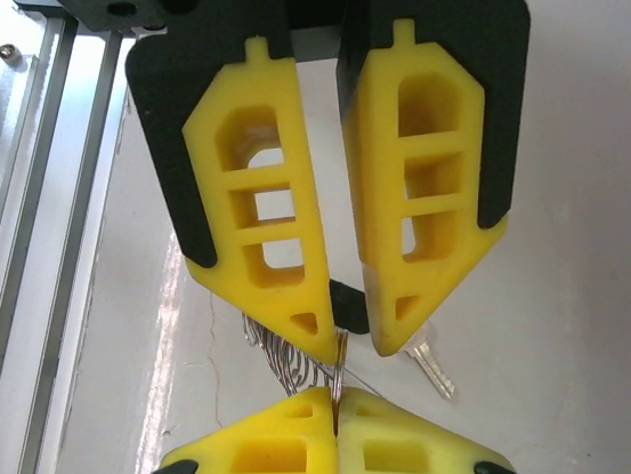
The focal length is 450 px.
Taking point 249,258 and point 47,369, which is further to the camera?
point 47,369

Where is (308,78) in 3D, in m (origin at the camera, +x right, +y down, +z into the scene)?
(-0.004, -0.095, 0.272)

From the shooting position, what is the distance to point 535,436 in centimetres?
22.0

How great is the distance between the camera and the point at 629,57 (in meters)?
0.267

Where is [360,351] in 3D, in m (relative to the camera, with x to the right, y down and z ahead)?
(0.024, 0.060, 0.234)

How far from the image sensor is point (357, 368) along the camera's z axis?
23.2 centimetres

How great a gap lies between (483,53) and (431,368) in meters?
0.188

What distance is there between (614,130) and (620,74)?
0.037 meters

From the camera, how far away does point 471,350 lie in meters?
0.232

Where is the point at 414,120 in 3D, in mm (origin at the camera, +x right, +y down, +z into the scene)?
(19, -23, 87)

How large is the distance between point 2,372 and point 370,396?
24.0 cm

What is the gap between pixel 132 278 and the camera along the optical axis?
248mm

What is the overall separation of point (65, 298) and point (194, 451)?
0.217 m

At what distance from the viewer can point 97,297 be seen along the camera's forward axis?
24.7 cm

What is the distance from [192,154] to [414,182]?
0.048 meters

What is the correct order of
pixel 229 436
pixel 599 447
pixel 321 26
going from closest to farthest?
1. pixel 229 436
2. pixel 321 26
3. pixel 599 447

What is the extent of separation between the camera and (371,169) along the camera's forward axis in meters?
0.082

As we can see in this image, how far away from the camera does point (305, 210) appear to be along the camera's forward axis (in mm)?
81

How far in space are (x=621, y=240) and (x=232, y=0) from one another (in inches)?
9.97

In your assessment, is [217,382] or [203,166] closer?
[203,166]

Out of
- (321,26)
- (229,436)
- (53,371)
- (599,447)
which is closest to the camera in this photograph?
(229,436)

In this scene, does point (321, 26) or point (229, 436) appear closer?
point (229, 436)

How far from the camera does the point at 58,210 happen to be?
0.260m
